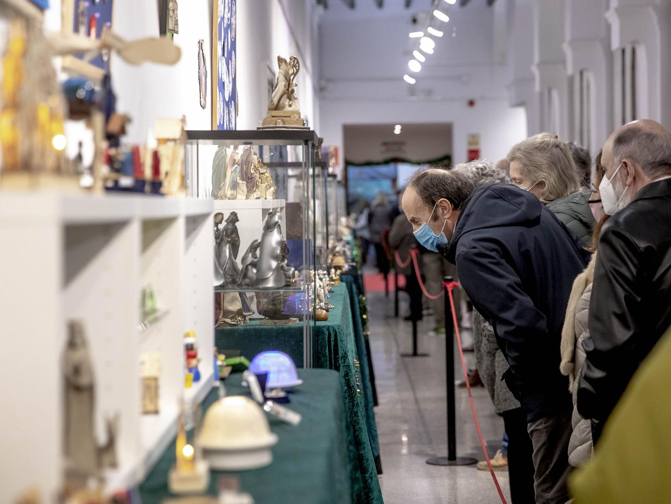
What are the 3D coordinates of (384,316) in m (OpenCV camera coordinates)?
(0.72, 0.95, 13.11)

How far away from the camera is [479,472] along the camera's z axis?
17.7 feet

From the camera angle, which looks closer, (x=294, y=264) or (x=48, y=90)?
(x=48, y=90)

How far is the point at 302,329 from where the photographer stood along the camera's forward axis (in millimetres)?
3477

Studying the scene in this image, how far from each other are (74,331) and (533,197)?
7.74ft

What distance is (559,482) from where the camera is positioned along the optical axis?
340cm

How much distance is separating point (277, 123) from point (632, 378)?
1852 millimetres

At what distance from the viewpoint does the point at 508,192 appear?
340cm

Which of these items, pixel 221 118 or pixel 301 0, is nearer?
pixel 221 118

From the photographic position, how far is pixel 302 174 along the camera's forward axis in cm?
342

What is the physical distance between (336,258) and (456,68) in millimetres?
14809

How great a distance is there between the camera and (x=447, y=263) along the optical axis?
429 inches

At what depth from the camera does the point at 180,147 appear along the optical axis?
2402 mm

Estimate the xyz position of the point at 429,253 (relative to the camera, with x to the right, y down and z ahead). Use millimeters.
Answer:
(1126, 22, 10574)

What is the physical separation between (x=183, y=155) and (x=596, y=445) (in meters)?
1.56

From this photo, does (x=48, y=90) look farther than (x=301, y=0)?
No

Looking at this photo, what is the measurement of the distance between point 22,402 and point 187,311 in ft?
3.30

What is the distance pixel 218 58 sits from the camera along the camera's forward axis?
501cm

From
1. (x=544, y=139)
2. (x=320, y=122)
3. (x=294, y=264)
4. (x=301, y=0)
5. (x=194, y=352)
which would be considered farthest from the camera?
(x=320, y=122)

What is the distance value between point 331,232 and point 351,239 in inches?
102

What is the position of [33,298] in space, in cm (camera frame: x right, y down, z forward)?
(-44, 7, 132)

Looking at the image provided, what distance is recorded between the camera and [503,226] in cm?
335

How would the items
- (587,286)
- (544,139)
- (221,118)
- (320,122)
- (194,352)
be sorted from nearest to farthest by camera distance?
(194,352)
(587,286)
(544,139)
(221,118)
(320,122)
